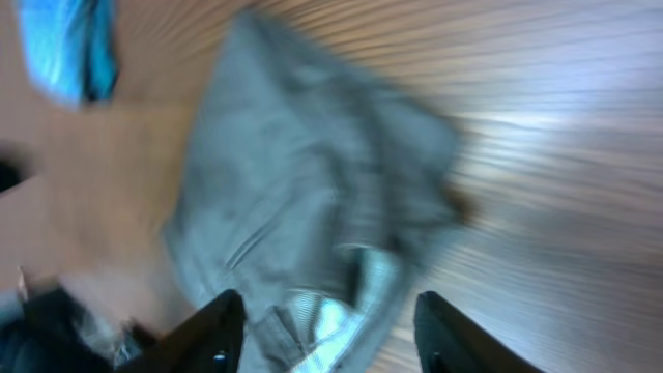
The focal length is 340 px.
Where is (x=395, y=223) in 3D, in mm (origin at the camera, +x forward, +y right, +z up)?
(233, 46, -26)

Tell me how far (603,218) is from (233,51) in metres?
0.292

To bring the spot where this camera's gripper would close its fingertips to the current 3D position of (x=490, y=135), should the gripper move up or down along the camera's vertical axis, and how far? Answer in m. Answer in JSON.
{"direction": "up", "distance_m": 0.066}

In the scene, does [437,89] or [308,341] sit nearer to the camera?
[437,89]

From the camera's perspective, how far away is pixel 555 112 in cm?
18.8

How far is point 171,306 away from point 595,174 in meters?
0.522

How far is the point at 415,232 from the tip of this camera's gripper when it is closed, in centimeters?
15.1

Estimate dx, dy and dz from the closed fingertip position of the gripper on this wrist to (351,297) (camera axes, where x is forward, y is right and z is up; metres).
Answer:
(0.159, 0.018, -0.050)

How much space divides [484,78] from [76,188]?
0.746 metres

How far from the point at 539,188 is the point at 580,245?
0.039m

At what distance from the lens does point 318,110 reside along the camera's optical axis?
0.257 m

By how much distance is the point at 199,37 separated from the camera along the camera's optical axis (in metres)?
0.364

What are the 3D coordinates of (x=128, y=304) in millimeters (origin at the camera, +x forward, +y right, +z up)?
(584, -350, -209)

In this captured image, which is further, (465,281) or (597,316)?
(465,281)

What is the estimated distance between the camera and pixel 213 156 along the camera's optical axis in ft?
1.064

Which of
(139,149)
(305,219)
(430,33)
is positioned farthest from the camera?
(139,149)

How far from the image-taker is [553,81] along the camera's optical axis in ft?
0.613

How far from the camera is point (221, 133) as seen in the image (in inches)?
12.37

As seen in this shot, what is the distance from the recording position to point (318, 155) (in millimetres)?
257

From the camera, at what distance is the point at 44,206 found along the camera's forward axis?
0.808 meters

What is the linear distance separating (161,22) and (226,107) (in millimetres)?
192

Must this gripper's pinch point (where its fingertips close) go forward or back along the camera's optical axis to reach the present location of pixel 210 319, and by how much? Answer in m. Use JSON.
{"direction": "back", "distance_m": 0.022}

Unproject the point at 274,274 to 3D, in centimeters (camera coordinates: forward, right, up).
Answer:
(28.8, -4.7, -7.6)

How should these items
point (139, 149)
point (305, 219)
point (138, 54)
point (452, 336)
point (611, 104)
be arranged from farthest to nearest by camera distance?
1. point (139, 149)
2. point (138, 54)
3. point (305, 219)
4. point (611, 104)
5. point (452, 336)

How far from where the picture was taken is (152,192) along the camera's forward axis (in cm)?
47.4

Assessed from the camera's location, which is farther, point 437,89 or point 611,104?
point 437,89

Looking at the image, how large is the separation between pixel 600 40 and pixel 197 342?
225 millimetres
